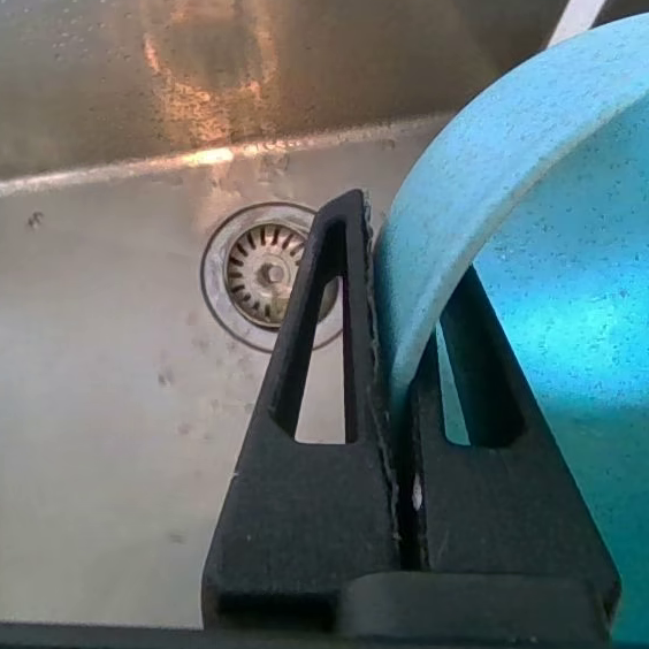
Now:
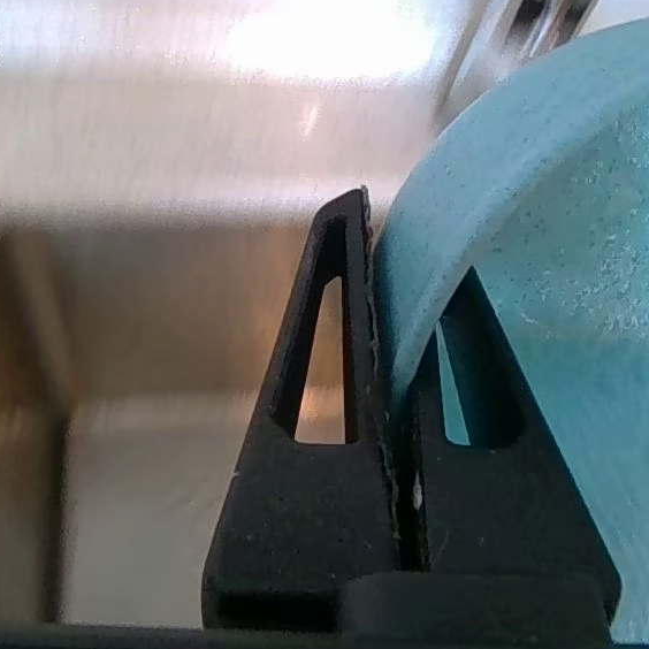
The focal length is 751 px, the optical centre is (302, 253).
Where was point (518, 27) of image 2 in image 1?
out of view
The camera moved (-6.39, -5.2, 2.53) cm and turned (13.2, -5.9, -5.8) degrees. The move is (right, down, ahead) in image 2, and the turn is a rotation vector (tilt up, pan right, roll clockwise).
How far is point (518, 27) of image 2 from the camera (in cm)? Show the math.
Match in image 1: out of view, so can't triangulate
Estimated depth ≈ 33.9 cm
